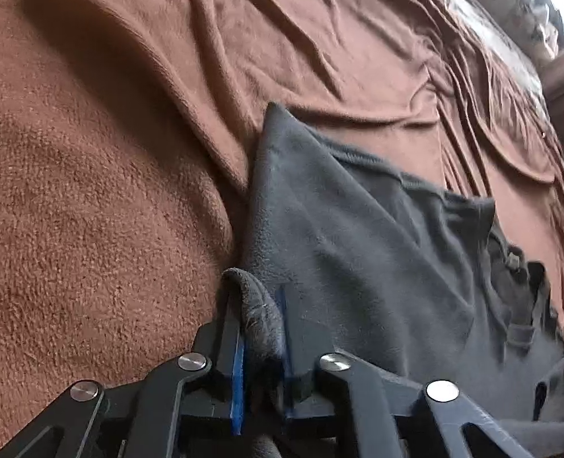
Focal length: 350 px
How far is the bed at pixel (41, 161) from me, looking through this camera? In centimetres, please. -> I'd say 10.8 centimetres.
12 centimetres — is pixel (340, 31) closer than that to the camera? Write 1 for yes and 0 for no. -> 0
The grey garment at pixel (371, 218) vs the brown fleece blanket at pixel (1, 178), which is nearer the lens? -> The brown fleece blanket, it seems.
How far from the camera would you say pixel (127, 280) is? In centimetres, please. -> 11.6 centimetres or so.
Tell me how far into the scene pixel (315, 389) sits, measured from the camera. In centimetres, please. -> That's 7.8 centimetres.
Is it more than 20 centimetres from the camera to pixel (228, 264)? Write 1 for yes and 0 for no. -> 0
